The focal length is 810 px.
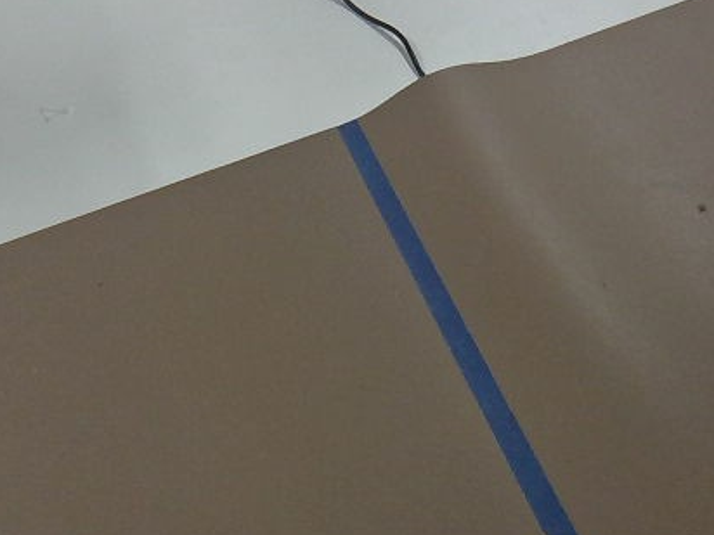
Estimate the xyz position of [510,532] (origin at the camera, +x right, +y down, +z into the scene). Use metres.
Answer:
(0.053, 0.092, 0.276)

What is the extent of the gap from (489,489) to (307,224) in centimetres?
14.2

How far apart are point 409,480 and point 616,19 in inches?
15.84

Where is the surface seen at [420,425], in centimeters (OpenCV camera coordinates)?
(2.4, 6.0, 30.2)

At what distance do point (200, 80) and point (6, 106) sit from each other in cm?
13.8

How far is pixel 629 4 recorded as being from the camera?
56.8 cm

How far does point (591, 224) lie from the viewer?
0.341 m

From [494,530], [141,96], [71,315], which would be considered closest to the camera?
[494,530]

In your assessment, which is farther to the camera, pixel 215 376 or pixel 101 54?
pixel 101 54

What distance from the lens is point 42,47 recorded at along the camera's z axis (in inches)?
24.21

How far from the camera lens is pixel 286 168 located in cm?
37.9

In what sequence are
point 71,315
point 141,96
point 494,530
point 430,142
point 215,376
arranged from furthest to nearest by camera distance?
point 141,96 → point 430,142 → point 71,315 → point 215,376 → point 494,530

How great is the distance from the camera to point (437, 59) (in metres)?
0.559

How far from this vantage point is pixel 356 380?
0.316 m

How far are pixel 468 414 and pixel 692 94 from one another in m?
0.194

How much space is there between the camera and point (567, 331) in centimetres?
31.5

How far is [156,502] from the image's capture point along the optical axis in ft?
0.985

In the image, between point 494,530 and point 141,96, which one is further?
point 141,96

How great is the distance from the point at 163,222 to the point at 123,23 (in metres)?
0.309

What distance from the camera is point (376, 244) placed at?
0.350 metres

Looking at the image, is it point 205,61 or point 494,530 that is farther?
point 205,61

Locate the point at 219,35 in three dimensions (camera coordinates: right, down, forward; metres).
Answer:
(-0.100, -0.169, 0.599)

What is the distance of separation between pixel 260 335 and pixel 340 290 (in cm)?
3.8
